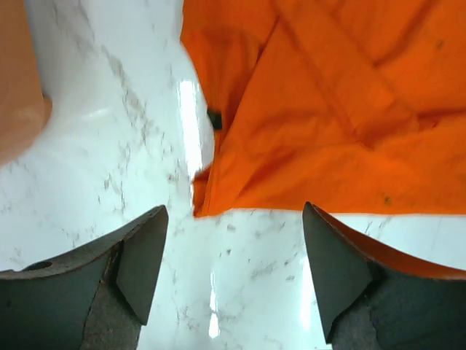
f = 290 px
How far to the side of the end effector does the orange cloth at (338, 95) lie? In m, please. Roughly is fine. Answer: 0.09 m right
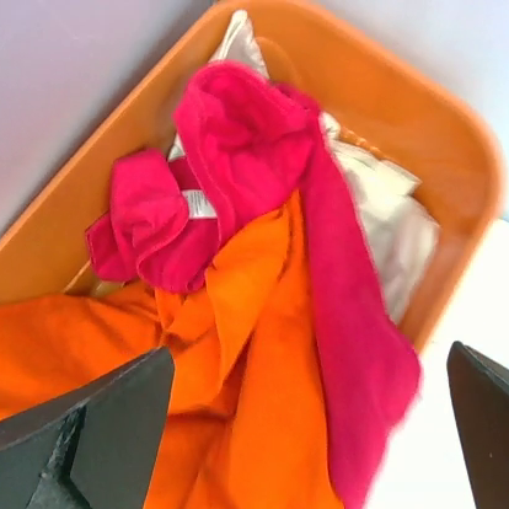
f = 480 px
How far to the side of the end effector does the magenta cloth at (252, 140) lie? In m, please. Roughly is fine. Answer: 0.05 m left
